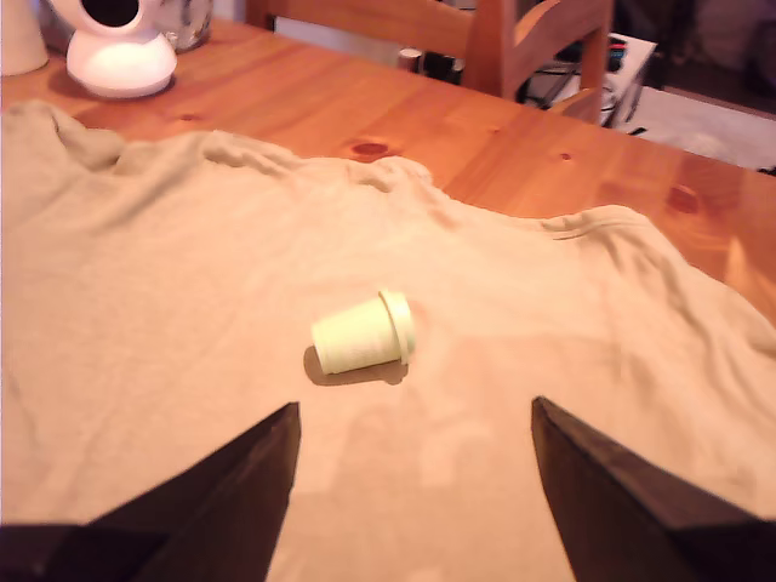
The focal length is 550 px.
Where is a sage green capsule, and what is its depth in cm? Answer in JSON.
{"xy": [364, 338], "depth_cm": 23.8}
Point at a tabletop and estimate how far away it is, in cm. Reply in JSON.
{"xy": [485, 121], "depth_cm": 45.9}
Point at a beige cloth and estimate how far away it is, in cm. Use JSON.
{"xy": [182, 304], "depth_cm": 27.2}
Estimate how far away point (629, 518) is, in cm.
8.1
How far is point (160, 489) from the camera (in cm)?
8.9
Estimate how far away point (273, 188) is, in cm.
34.8
